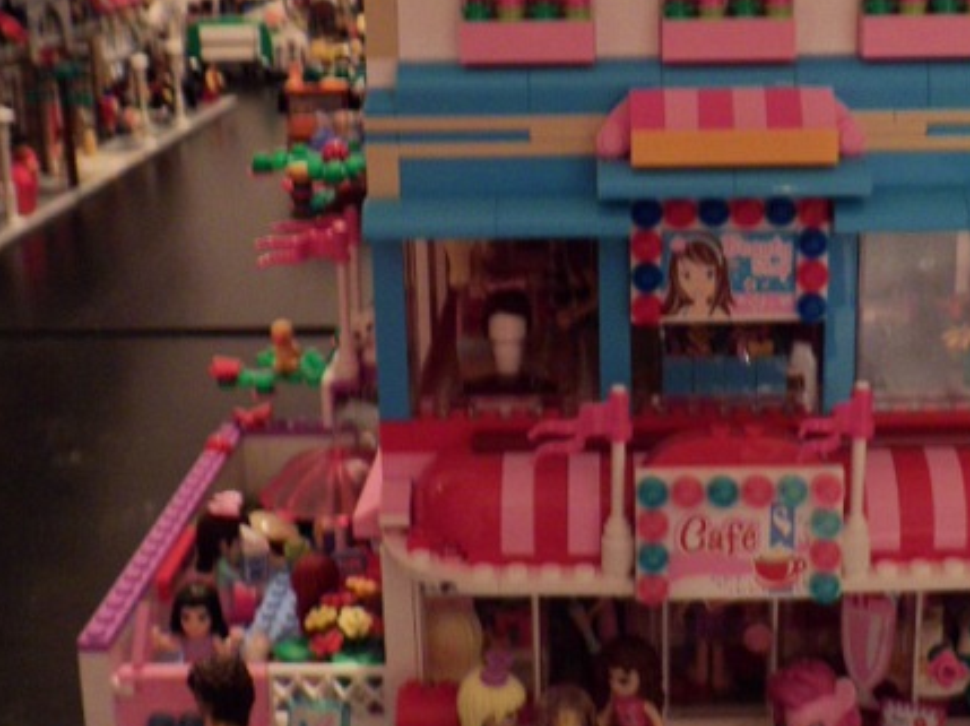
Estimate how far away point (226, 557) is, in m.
0.438
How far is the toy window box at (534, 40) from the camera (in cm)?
34.2
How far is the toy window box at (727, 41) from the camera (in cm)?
34.1
